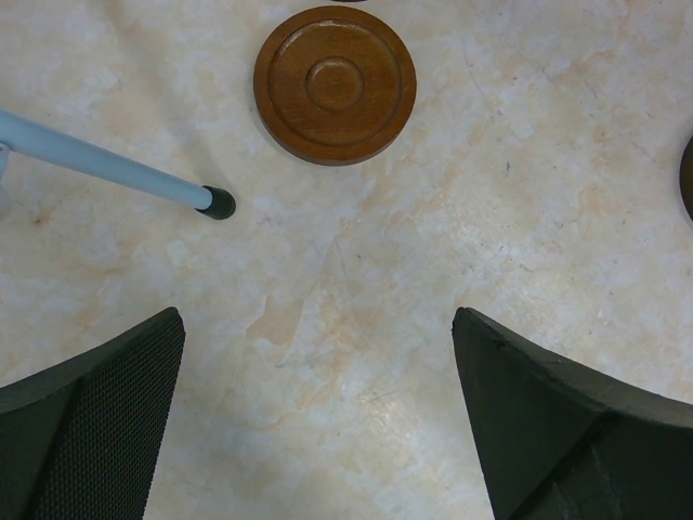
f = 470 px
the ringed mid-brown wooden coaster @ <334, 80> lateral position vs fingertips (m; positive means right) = 0.01
